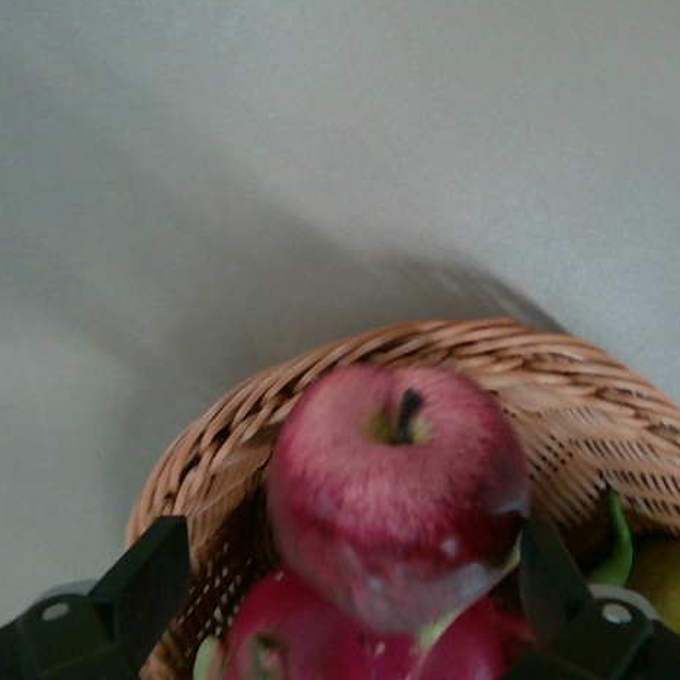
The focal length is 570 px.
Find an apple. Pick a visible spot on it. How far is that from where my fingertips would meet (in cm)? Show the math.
Where the fingertips would meet: at (354, 550), depth ≈ 16.4 cm
Apple: at (400, 483), depth ≈ 13.7 cm
Forward = object depth - fingertip depth = 13.7 - 16.4 = -2.7 cm
Right of the fingertips ≈ 1.3 cm
Down from the fingertips ≈ -2.7 cm
Straight-line distance = √(forward² + right² + down²) = √((-2.7)² + 1.3² + (-2.7)²) = 4.0 cm
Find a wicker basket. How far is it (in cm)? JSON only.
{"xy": [596, 426], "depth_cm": 22.4}
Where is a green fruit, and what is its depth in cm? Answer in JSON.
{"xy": [670, 574], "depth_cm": 25.0}
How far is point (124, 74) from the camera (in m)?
0.210
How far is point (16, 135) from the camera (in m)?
0.213
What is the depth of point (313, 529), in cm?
13.9
